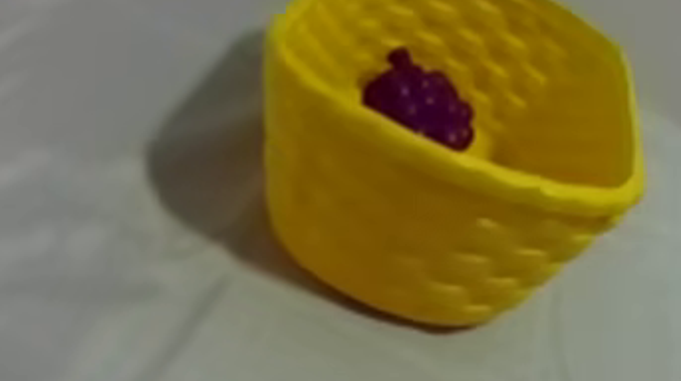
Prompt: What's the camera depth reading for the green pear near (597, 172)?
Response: I can't find the green pear in this picture.

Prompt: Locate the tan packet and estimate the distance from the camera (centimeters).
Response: This photo doesn't show any tan packet.

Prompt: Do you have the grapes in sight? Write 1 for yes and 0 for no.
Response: 1

